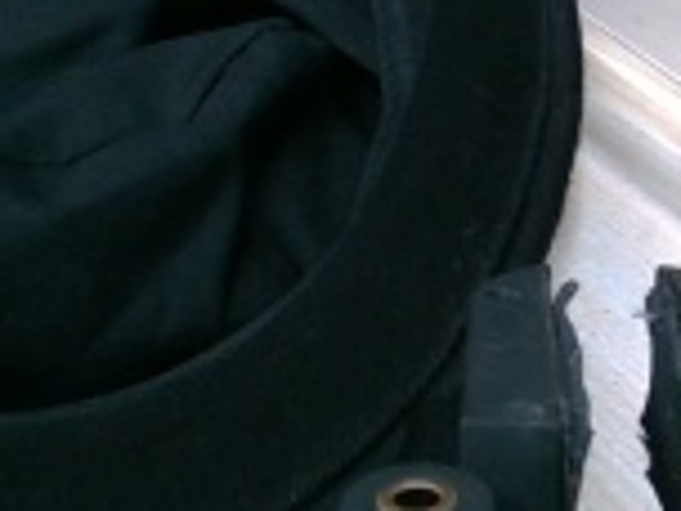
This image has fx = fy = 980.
Question: How far does the camera sit from the spot at (472, 423)? Round it. Use a full sentence.
Answer: Looking through the camera, the spot at (472, 423) is about 8cm away.

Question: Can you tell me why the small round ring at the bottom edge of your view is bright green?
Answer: The ring isn't green; it's a brass or gold colour.

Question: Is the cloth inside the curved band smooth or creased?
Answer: Creased

Question: The cap at (15, 132) is further than the spot at (535, 168) by how much? Round it. Use a full sentence.
Answer: The cap at (15, 132) is farther from the camera than the spot at (535, 168) by 3cm.

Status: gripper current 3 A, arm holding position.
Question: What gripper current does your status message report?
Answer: My status message reports a gripper current of 3 A.

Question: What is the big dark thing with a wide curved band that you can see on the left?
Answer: Looks like a dark fabric cap or hat

Question: How far from the camera would you say the spot at (302, 329) is? Round it. Use a full sentence.
Answer: From the lens, the spot at (302, 329) is about 18cm away.

